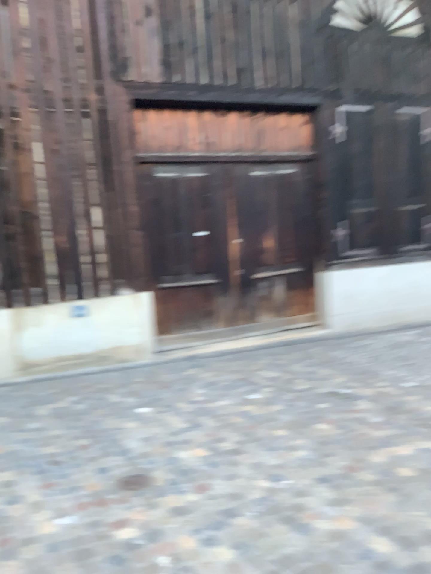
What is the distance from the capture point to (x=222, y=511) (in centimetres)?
244

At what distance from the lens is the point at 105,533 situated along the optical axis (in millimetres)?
2303

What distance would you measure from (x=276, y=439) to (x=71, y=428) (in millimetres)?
1496

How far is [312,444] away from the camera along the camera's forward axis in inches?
123

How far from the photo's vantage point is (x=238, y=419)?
3.59m

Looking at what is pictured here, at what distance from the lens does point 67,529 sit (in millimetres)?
2354

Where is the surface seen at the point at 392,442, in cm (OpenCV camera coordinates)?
(114, 103, 309)

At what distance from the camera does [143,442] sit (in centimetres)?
328

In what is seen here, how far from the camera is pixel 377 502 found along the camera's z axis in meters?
2.44

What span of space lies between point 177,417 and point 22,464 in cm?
114

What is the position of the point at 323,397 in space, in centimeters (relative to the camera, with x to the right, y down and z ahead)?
(89, 95, 397)

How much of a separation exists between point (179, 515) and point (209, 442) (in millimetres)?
825

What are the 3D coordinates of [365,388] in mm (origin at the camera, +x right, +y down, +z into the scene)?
(1294, 917, 4133)

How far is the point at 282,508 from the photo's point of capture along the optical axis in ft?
7.95

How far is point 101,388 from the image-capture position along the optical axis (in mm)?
4488
